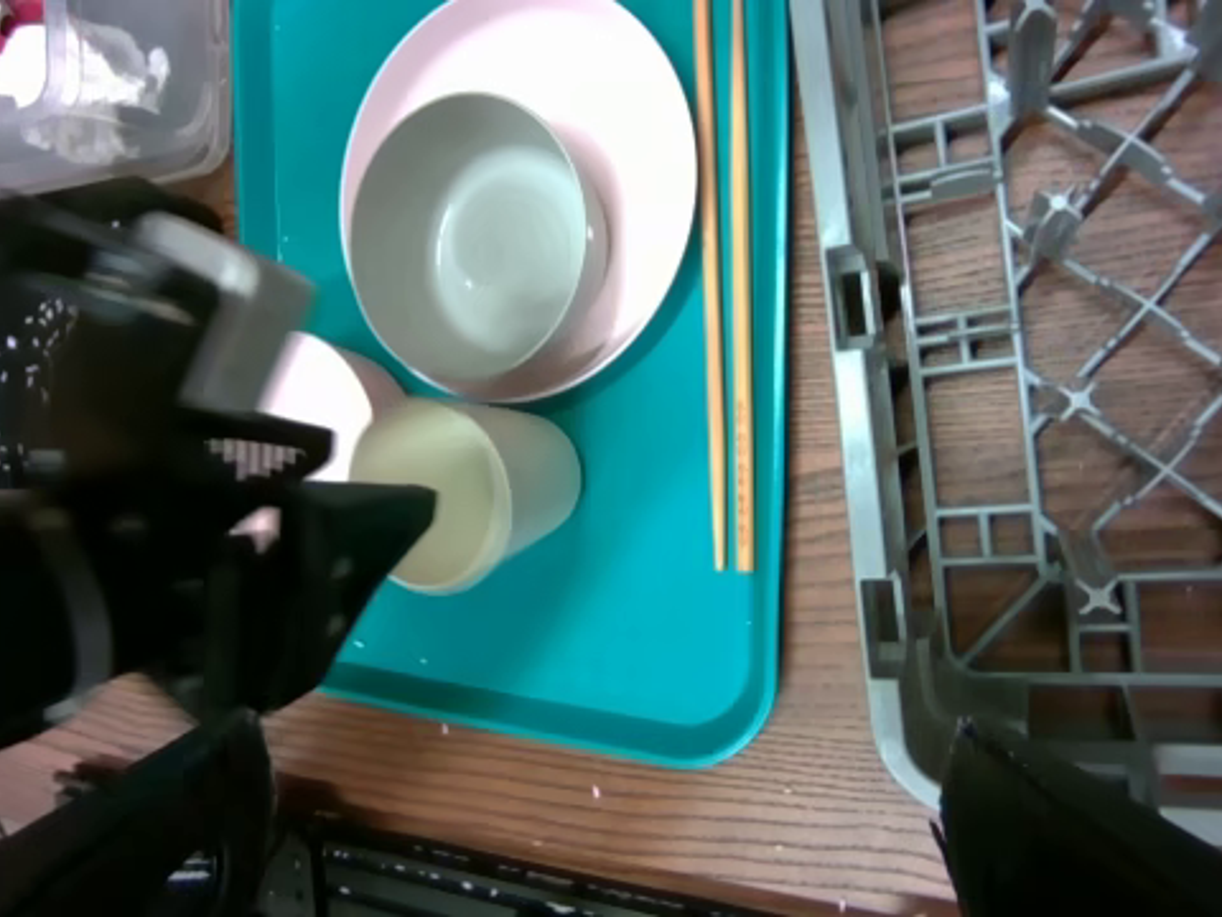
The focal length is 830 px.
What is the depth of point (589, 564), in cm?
38.7
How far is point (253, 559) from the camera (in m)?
0.222
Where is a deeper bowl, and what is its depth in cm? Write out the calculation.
Position in the image: (477, 240)
Edge pixels: (388, 138), (550, 341)
Apparent size = sqrt((550 - 388)**2 + (341 - 138)**2) = 260 px
Physical size ~ 11.2 cm
Depth = focal length * physical size / apparent size = 830 * 11.2 / 260 = 35.8 cm
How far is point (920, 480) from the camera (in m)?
0.314
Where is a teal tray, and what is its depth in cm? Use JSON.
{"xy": [602, 650], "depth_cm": 38.8}
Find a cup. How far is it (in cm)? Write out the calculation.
Position in the image: (484, 454)
Edge pixels: (407, 401), (513, 555)
Apparent size = sqrt((513 - 407)**2 + (555 - 401)**2) = 187 px
Physical size ~ 7.1 cm
Depth = focal length * physical size / apparent size = 830 * 7.1 / 187 = 31.5 cm
